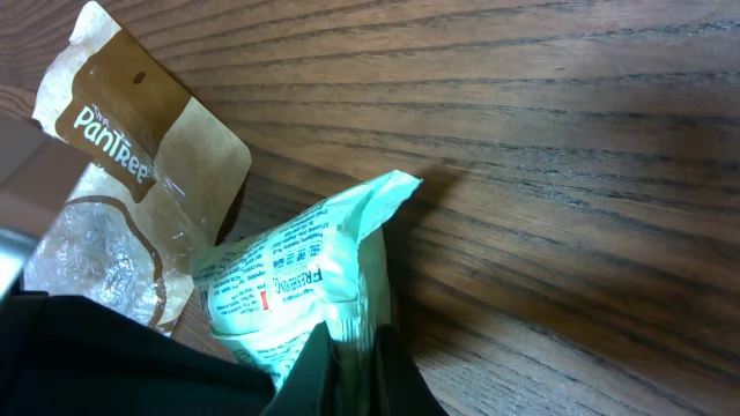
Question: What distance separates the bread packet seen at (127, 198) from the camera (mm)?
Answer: Roughly 189 mm from the viewpoint.

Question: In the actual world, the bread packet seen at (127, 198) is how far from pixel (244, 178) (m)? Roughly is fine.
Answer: It's about 0.08 m.

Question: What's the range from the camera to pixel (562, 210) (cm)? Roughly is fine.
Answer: It's 9 cm away.

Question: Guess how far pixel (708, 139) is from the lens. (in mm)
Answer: Around 74 mm.

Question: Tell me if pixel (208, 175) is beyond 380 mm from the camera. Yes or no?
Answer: No

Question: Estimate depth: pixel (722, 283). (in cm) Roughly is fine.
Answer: Estimated at 8 cm.

